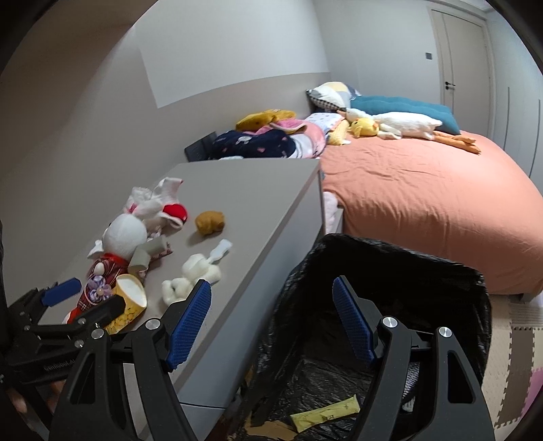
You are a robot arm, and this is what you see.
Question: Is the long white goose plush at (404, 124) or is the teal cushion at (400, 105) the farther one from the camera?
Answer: I think the teal cushion.

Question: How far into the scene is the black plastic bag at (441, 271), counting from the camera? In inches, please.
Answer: It's roughly 10.2 in from the lens.

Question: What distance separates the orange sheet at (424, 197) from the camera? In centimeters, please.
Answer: Looks like 69.2 cm.

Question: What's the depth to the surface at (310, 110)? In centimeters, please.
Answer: 164.9 cm, roughly.

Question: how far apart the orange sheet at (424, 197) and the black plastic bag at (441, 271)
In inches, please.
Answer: About 23.4 in, straight-line.

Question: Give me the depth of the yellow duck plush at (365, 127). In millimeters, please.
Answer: Estimated at 1199 mm.

